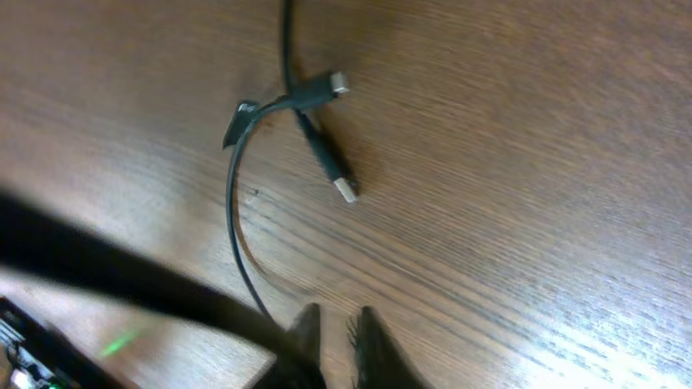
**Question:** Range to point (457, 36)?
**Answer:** 5.5 in

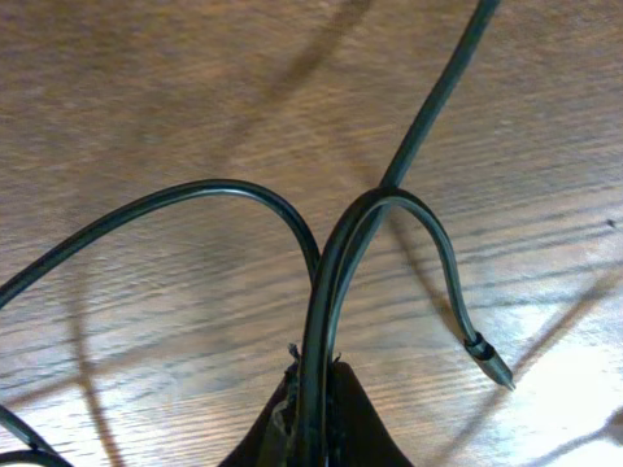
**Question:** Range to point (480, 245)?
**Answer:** 5.0 in

